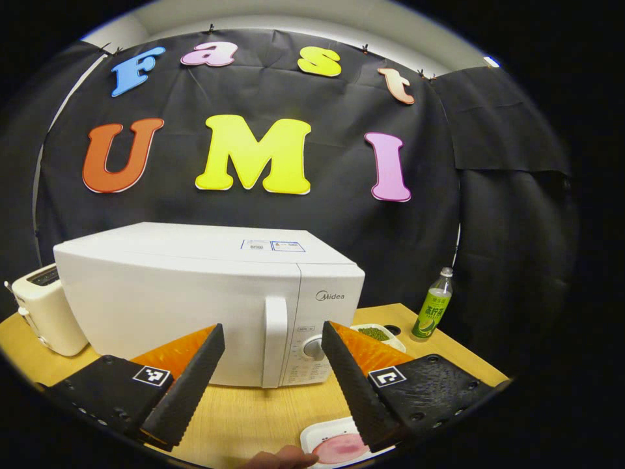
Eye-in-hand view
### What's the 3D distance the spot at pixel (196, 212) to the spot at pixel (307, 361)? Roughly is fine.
50 cm or so.

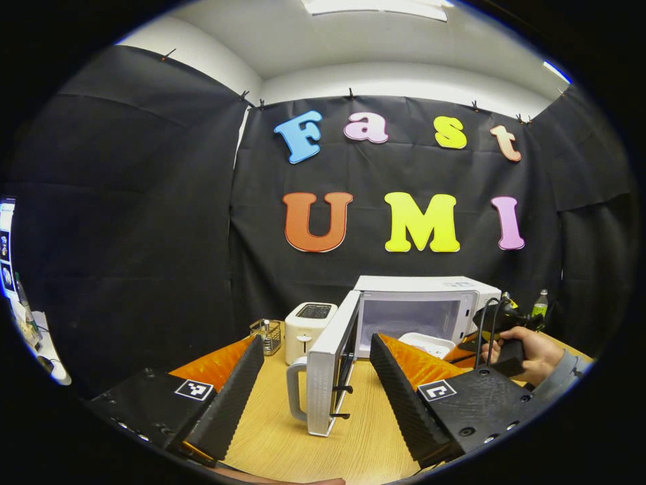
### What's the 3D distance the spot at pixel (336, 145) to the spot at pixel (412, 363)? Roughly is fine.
105 cm or so.

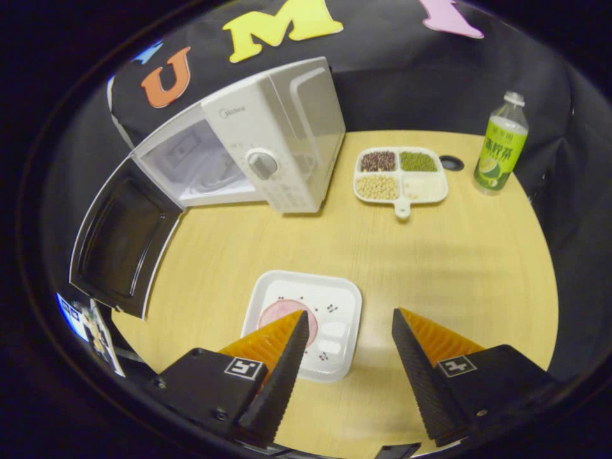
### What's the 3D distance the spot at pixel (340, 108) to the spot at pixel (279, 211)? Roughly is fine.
38 cm or so.

